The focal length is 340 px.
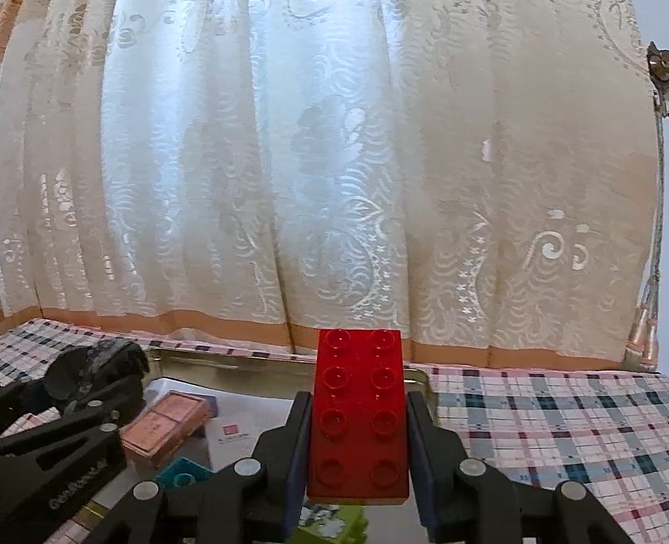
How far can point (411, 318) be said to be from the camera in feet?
1.287

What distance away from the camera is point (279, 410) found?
0.970 ft

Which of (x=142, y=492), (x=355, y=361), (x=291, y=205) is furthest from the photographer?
(x=291, y=205)

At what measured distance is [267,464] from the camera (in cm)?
7.4

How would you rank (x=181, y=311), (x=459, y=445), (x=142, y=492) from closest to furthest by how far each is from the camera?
1. (x=142, y=492)
2. (x=459, y=445)
3. (x=181, y=311)

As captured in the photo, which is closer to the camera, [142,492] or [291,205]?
[142,492]

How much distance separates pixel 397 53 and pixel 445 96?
76 mm

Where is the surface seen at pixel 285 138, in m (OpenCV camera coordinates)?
(-0.057, -0.154, 0.372)

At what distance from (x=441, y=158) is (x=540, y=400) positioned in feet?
0.911

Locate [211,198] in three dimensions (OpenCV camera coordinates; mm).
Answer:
(-151, -92, 396)

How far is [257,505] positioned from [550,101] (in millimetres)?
395

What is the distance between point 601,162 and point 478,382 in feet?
0.940

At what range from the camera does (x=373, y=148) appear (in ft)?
1.102

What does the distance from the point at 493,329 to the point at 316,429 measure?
32.8 cm

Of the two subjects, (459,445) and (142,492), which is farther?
(459,445)

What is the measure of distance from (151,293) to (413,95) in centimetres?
43.4

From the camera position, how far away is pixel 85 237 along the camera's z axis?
45.1 centimetres

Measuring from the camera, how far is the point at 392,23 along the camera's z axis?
32.0cm

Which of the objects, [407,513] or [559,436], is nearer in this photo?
[407,513]

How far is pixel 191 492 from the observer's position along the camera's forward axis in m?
0.066

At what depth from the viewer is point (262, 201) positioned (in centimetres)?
38.6

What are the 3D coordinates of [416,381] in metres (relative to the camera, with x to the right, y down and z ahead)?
(0.071, 0.093, 0.279)

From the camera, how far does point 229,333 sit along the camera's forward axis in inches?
17.64
